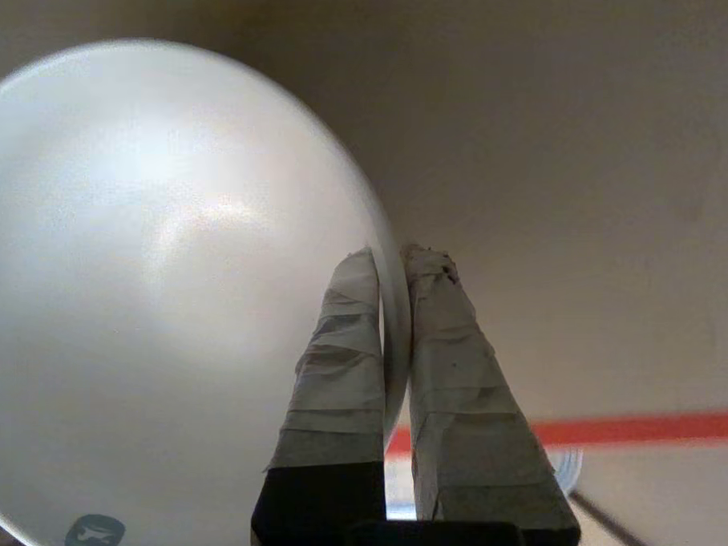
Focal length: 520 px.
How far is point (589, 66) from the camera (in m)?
0.17
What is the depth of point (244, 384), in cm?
15.6
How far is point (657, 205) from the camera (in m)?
0.16
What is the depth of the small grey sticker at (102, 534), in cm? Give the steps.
Real size ≈ 1.3 cm
Endpoints: (68, 532), (123, 536)
Size in pixels = √((123 − 68)² + (536 − 532)²) = 55 px
Depth = focal length × real size ÷ size in pixels = 520 × 1.3 ÷ 55 = 12.3 cm
